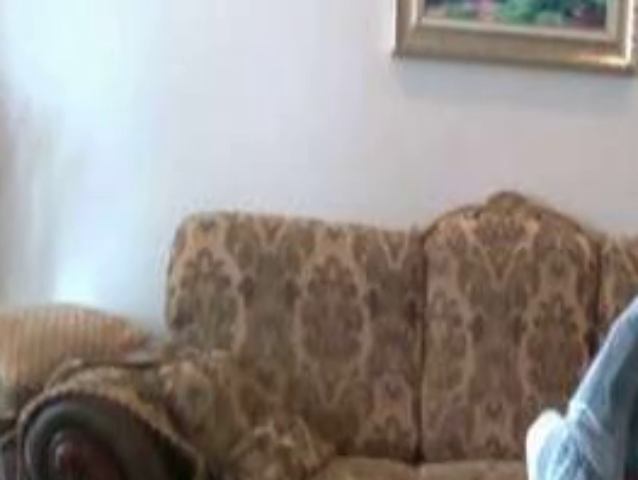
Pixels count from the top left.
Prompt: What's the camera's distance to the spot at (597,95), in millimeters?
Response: Roughly 2558 mm.

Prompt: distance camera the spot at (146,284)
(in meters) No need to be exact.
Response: Roughly 2.77 m.

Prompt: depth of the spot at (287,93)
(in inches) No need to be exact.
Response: Roughly 106 in.

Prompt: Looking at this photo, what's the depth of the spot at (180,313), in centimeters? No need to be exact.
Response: Roughly 242 cm.

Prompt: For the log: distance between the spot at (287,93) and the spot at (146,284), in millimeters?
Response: Roughly 660 mm.

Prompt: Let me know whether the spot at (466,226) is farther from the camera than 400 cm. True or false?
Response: False.

